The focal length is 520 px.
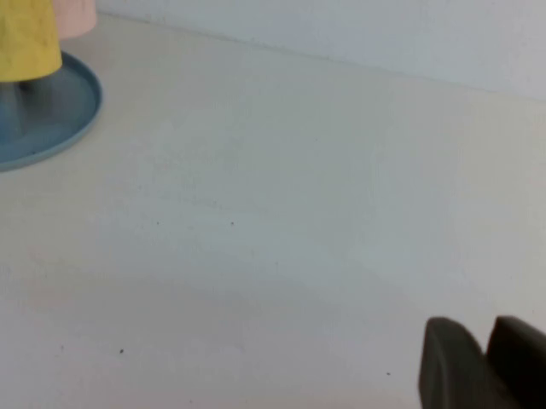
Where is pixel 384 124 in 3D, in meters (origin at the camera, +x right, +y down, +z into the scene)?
(0.102, -0.082, 0.469)

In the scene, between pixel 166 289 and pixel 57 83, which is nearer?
pixel 166 289

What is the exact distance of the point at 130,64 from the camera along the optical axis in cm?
46.3

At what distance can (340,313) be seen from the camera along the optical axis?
30.7 cm

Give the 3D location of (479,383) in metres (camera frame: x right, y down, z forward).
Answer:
(0.034, 0.028, 0.086)

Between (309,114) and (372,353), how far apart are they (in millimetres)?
237

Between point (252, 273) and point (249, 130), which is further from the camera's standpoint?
point (249, 130)

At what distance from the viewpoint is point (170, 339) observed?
0.273 meters

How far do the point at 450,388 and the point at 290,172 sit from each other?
31.6cm

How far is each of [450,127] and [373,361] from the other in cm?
28.1

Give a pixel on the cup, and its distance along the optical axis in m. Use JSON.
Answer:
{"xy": [27, 38], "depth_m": 0.299}

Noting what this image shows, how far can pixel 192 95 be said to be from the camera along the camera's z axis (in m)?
0.445

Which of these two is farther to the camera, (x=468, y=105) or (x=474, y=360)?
(x=468, y=105)

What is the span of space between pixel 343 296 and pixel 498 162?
0.763ft

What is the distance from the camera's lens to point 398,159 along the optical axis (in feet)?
1.423

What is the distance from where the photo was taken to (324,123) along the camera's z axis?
453 mm

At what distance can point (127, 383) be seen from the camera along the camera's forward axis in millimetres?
252

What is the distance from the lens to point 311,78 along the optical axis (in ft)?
1.661
